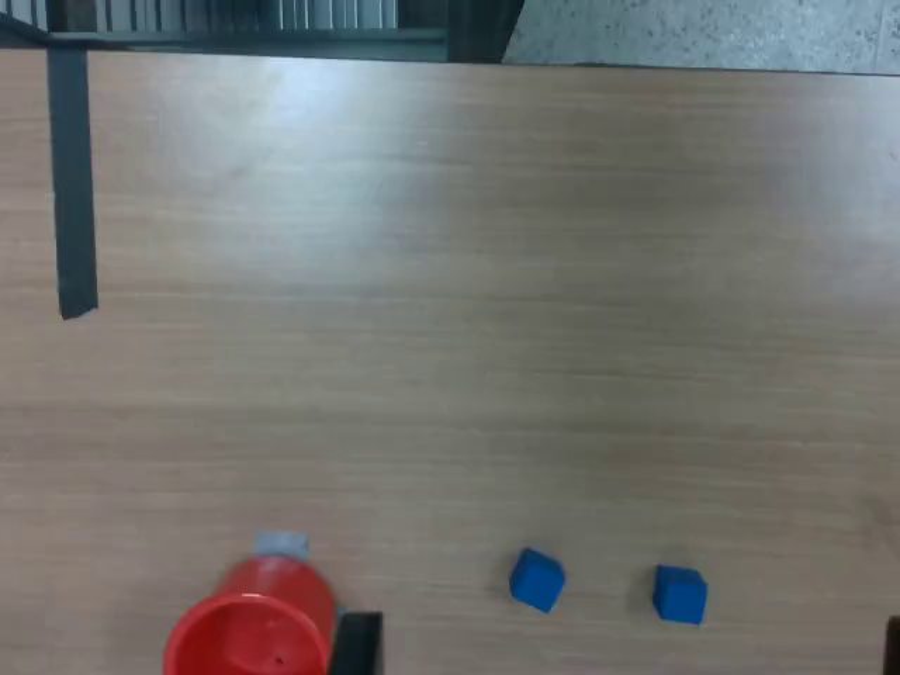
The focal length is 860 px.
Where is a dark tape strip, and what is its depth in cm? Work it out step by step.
Pixel: (69, 183)
Opposite edges: (66, 48), (78, 316)
Size in the image = sqrt((78 - 66)**2 + (316 - 48)**2) = 268 px
Actual size ~ 15.6 cm
Depth = focal length * actual size / size in the image = 860 * 15.6 / 268 = 50.1 cm
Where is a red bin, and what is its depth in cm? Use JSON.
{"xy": [255, 633], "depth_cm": 55.2}
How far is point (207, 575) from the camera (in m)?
0.552
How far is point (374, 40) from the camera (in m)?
1.036
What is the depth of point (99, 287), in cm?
52.3
